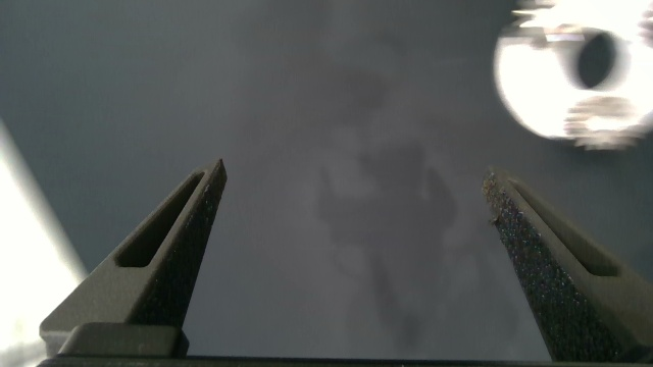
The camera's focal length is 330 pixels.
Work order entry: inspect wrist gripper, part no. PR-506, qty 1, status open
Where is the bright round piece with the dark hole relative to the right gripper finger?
It's above the right finger, in the top right corner of the view.

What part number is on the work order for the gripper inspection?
PR-506

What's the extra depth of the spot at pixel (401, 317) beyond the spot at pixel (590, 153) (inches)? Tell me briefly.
2.0 inches behind.

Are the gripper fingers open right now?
Yes, the two fingers are spread apart with nothing between them.

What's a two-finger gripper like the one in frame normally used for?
It's used to grasp, hold and move objects.

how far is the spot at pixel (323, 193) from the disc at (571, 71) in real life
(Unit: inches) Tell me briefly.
That's roughly 9.9 inches.

